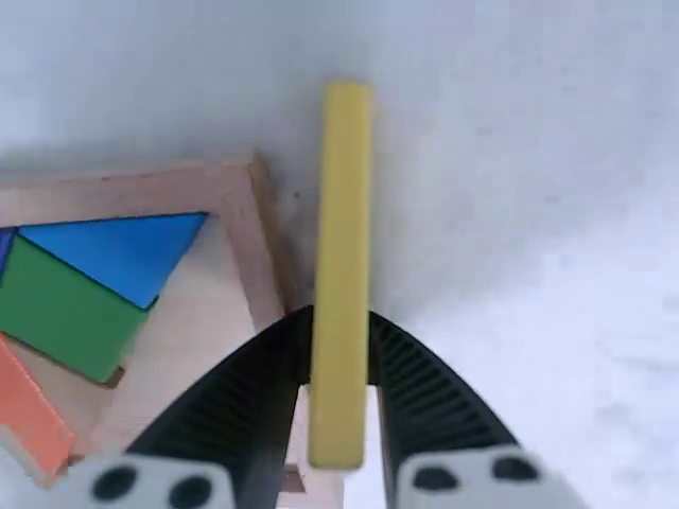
Camera-to-wooden tray seen at (139, 190) range? Report lengths in cm. Answer: 10.6
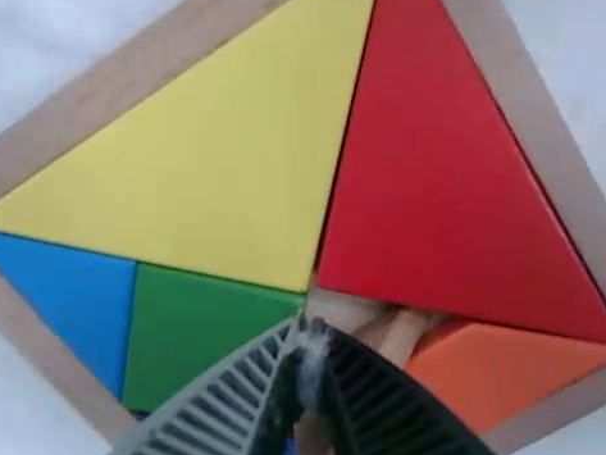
Camera-to-point at (351, 312) range? Report lengths in cm. Answer: 12.7
